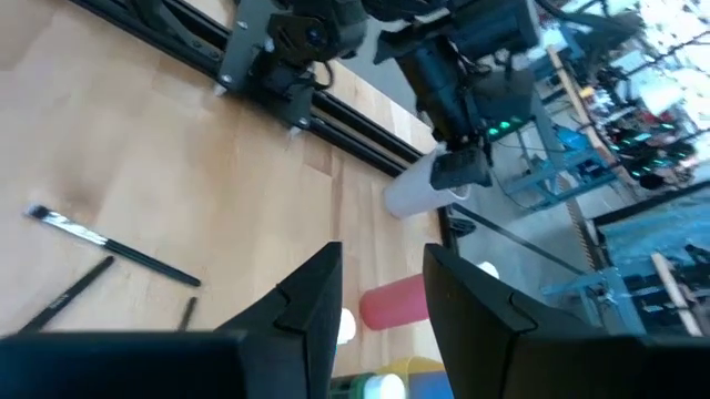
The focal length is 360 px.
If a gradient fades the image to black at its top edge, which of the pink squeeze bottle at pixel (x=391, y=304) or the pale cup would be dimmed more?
The pale cup
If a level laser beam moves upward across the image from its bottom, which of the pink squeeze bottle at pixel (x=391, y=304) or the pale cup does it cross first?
The pink squeeze bottle
